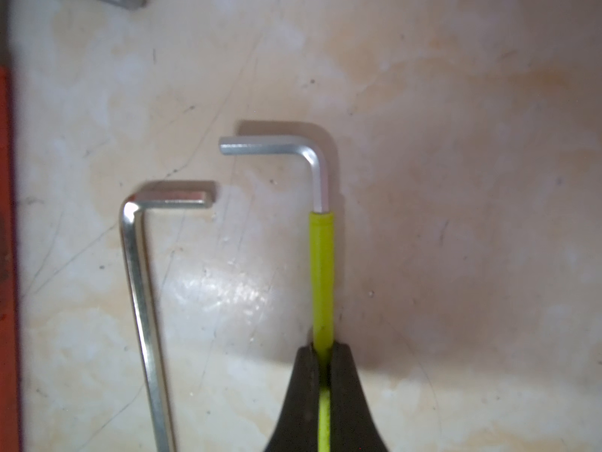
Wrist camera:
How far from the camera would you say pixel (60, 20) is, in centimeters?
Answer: 8.1 centimeters.
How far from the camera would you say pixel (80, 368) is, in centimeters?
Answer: 11.2 centimeters.
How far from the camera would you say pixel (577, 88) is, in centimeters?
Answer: 6.9 centimeters.
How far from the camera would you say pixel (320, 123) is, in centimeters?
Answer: 7.9 centimeters.
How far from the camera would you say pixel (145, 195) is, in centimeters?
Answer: 9.1 centimeters.
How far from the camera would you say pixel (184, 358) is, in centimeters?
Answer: 10.6 centimeters.
